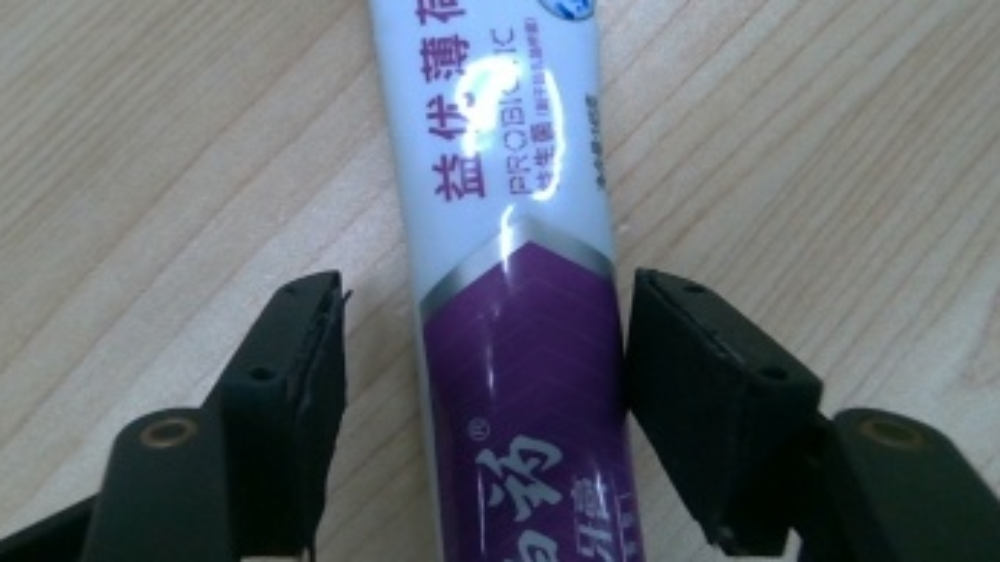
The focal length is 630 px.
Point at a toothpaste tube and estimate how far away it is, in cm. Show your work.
Position in the image: (482, 1)
Edges: (416, 289), (613, 272)
Apparent span = sqrt((613 - 416)**2 + (289 - 272)**2) = 198 px
True span ~ 3.2 cm
Distance = focal length * true span / apparent span = 630 * 3.2 / 198 = 10.2 cm
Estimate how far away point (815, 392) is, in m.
0.066
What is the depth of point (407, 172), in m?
0.106
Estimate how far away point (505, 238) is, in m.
0.100
